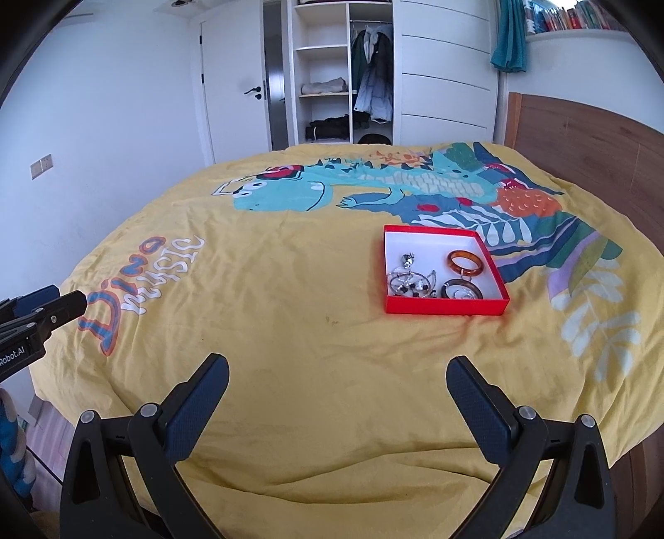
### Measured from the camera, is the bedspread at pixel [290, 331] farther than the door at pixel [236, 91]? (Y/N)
N.

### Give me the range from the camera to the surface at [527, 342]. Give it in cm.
Roughly 30.3 cm.

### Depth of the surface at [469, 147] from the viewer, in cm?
Roughly 99.8 cm.

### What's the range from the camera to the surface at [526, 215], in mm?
Roughly 560 mm.

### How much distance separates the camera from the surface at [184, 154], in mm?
Roughly 1879 mm.

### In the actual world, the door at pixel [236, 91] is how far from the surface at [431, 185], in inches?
Roughly 76.0 in.

